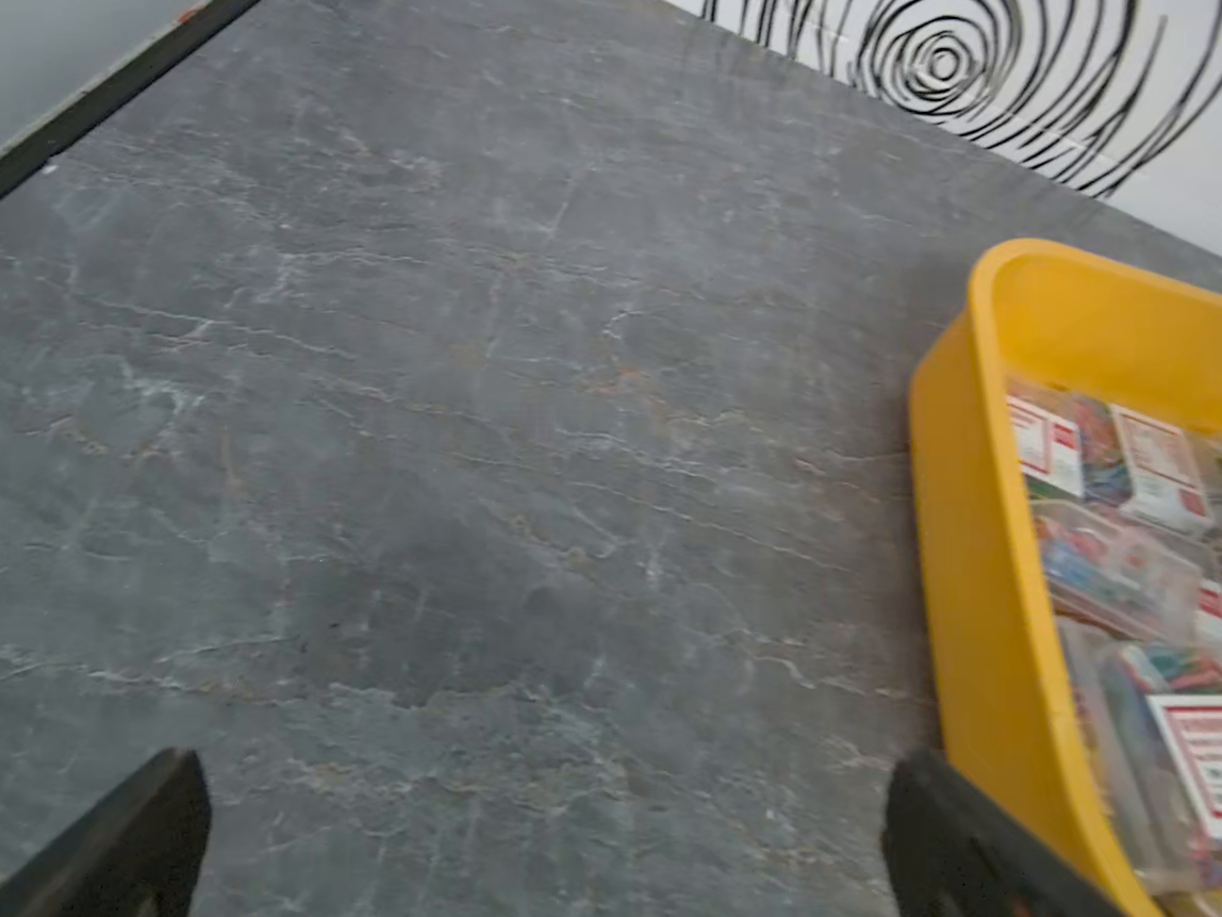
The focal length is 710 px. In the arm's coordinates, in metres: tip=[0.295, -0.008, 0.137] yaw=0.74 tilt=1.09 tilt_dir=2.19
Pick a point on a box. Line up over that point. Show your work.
Box: pixel (960, 498)
Spot straight below the gripper: (445, 841)
Offset right in the picture ~ 0.172 m
Offset up in the picture ~ 0.096 m
Picture right, in the arm's axes = (cos(yaw), sin(yaw)) = (cos(0.74), sin(0.74)) = (0.738, 0.674)
Picture up, in the arm's axes = (-sin(yaw), cos(yaw)) = (-0.674, 0.738)
Move = offset right * picture right + offset up * picture up = 0.172 * (0.738, 0.674) + 0.096 * (-0.674, 0.738) = (0.062, 0.187) m
Target = tip + move = (0.295, -0.008) + (0.062, 0.187) = (0.357, 0.179) m
Distance to move = sqrt(0.062**2 + 0.187**2) = 0.197 m
Lined up before moving (within 0.02 m)? 0.197 >= 0.02, so no
